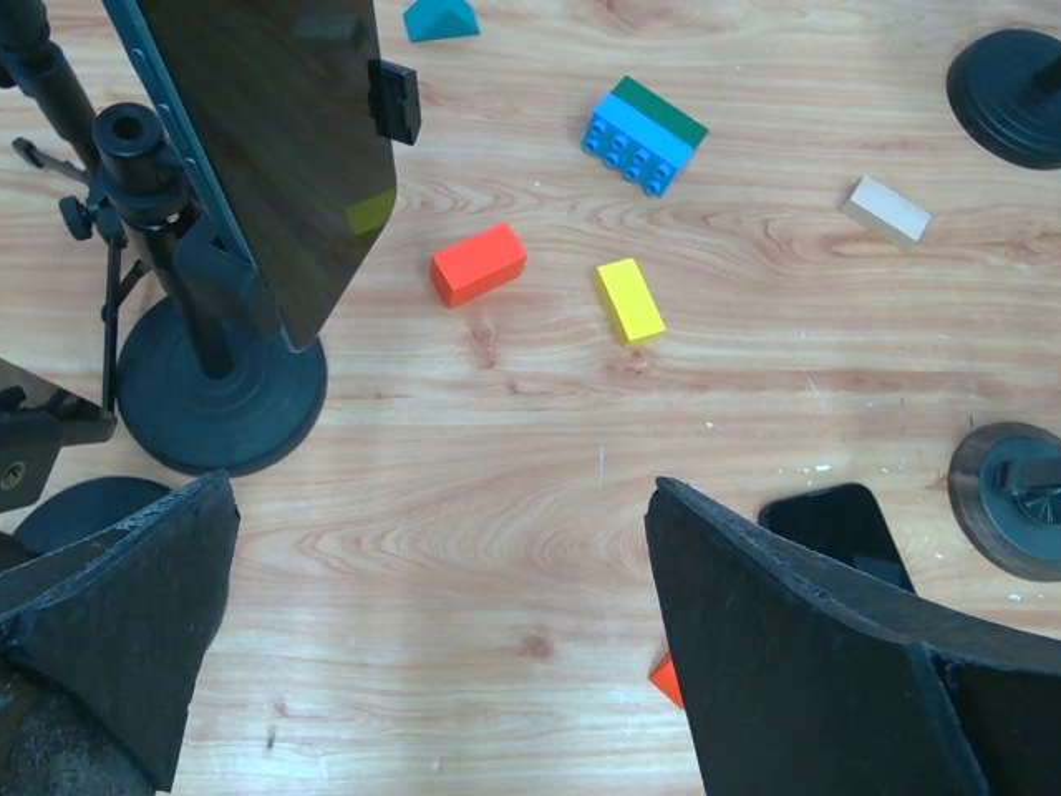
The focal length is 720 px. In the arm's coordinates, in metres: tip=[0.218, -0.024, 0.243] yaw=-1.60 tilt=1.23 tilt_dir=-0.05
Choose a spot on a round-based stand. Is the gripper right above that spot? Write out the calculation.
Round-based stand: at (213, 423)
Where the gripper would land: (410, 591)
Offset right in the image: about -0.106 m
Offset up in the image: about 0.081 m
Image right, in the arm's axes = (cos(yaw), sin(yaw)) = (cos(-1.60), sin(-1.60)) = (-0.029, -1.000)
Image up, in the arm's axes = (-sin(yaw), cos(yaw)) = (1.000, -0.029)
Move = offset right * image right + offset up * image up = -0.106 * (-0.029, -1.000) + 0.081 * (1.000, -0.029) = (0.084, 0.104) m
Target = tip + move = (0.218, -0.024) + (0.084, 0.104) = (0.302, 0.080) m
Length of the move = sqrt(0.084^2 + 0.104^2) = 0.134 m
Lined up (within 0.02 m)? 0.134 >= 0.02, so no
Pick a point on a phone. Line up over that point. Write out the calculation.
Phone: at (828, 518)
Where the gripper would land: (410, 591)
Offset right in the image: about 0.231 m
Offset up in the image: about 0.044 m
Image right, in the arm's axes = (cos(yaw), sin(yaw)) = (cos(-1.60), sin(-1.60)) = (-0.029, -1.000)
Image up, in the arm's axes = (-sin(yaw), cos(yaw)) = (1.000, -0.029)
Move = offset right * image right + offset up * image up = 0.231 * (-0.029, -1.000) + 0.044 * (1.000, -0.029) = (0.037, -0.232) m
Target = tip + move = (0.218, -0.024) + (0.037, -0.232) = (0.255, -0.256) m
Length of the move = sqrt(0.037^2 + (-0.232)^2) = 0.235 m
Lined up before the move (within 0.02 m)? 0.235 >= 0.02, so no
